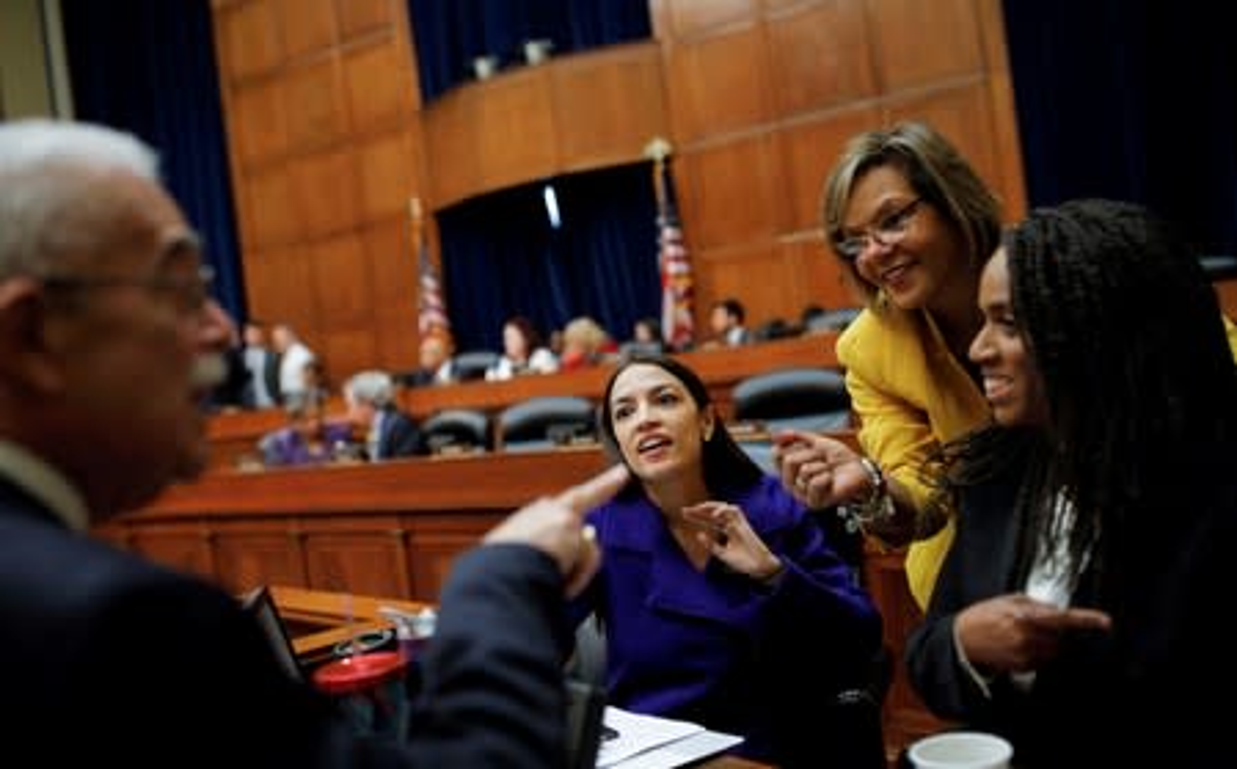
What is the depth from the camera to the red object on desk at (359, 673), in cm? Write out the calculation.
Opposite edges: (314, 684), (407, 659)
Physical size across the view ≈ 14.0 cm
Size in the image = √((407 - 314)² + (684 - 659)²) = 96 px
Focal length ≈ 1210 px
Distance = focal length · physical size / size in the image = 1210 · 14.0 / 96 = 176.5 cm
